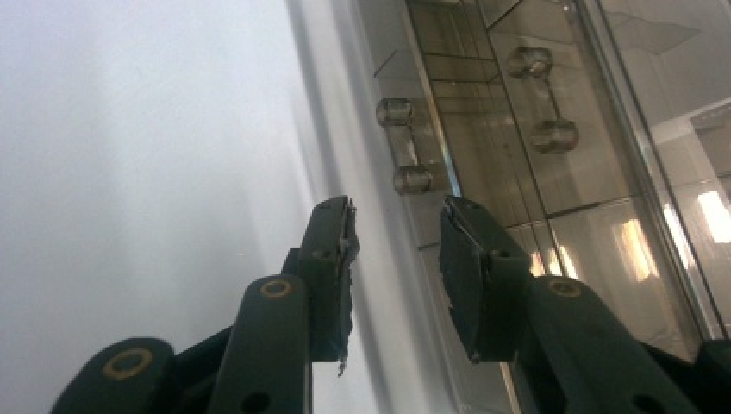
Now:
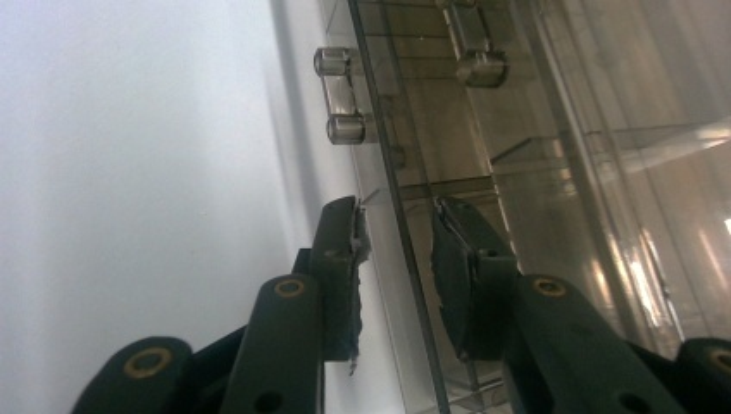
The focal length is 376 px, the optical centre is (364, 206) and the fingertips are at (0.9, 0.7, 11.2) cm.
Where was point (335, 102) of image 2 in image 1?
[402, 154]
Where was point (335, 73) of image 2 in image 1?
[399, 123]
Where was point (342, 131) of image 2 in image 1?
[411, 184]
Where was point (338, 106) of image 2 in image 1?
[405, 157]
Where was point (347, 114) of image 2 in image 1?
[413, 165]
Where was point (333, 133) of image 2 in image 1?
[403, 185]
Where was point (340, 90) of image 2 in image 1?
[405, 141]
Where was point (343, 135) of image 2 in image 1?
[412, 187]
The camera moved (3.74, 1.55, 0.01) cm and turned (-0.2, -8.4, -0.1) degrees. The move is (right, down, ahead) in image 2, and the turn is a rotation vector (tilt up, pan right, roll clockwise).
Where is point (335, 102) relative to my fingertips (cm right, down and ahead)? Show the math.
In image 1: (402, 154)
Lens distortion: small
With the camera's turn undone = (402, 154) rotated by (0.2, 8.4, 0.1) degrees = (459, 151)
Disparity in x = 459 − 335 = 124 px
Pixels from centre = 459 − 364 = 95 px
Depth = (focal length × move right − pixels from centre × move ahead) / disparity = (376 × 3.74 − 95 × 0.01) / 124 = (1406.24 − 0.95) / 124 = 1405.29 / 124 = 11.3 cm
Right of the camera = (x − centre x) × depth / focal length = (335 − 364) × 11.3 / 376 = -0.9 cm
Down from the camera = (y − centre y) × depth / focal length = (102 − 206) × 11.3 / 376 = -3.1 cm
Offset = (right, down, depth) − fingertips = (-0.9, -3.1, 11.3) − (0.9, 0.7, 11.2) = (-1.8, -3.8, 0.1) cm
Is that point where the fingertips would close? no
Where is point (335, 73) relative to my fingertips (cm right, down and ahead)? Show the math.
In image 1: (399, 123)
Lens distortion: small
With the camera's turn undone = (399, 123) rotated by (0.2, 8.4, 0.1) degrees = (456, 120)
Disparity in x = 456 − 335 = 121 px
Pixels from centre = 456 − 364 = 92 px
Depth = (focal length × move right − pixels from centre × move ahead) / disparity = (376 × 3.74 − 92 × 0.01) / 121 = (1406.24 − 0.92) / 121 = 1405.32 / 121 = 11.6 cm
Right of the camera = (x − centre x) × depth / focal length = (335 − 364) × 11.6 / 376 = -0.9 cm
Down from the camera = (y − centre y) × depth / focal length = (73 − 206) × 11.6 / 376 = -4.1 cm
Offset = (right, down, depth) − fingertips = (-0.9, -4.1, 11.6) − (0.9, 0.7, 11.2) = (-1.8, -4.8, 0.4) cm
Is that point where the fingertips would close? no
